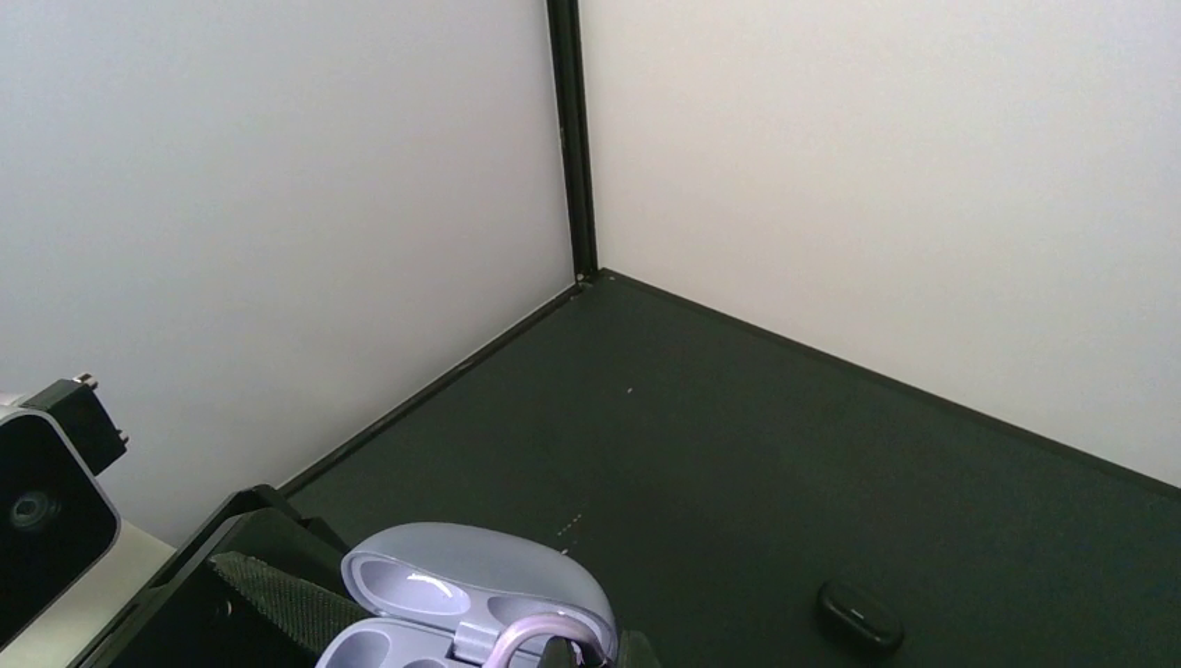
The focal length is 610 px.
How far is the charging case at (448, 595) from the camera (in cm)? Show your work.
Real span ≈ 5.6 cm
Endpoints: (351, 595), (605, 595)
Apparent span = 605 - 351 = 254 px
Depth = focal length * real span / apparent span = 610 * 5.6 / 254 = 13.4 cm
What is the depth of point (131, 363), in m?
0.54
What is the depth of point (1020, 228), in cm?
54.7
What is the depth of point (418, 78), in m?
0.66
